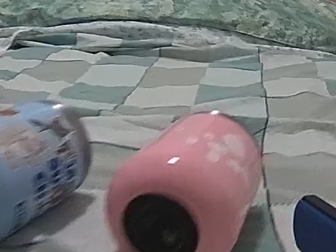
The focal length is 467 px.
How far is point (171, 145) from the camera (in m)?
0.27
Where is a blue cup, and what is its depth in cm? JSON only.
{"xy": [12, 169], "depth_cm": 27.9}
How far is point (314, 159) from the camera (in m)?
0.42
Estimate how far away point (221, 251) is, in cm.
24.9
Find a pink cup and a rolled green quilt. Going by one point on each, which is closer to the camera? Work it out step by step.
Pink cup: pixel (186, 194), depth ≈ 24.6 cm
Rolled green quilt: pixel (49, 0), depth ≈ 105.9 cm
Comparison: 24.6 < 105.9
Closer to the camera: pink cup
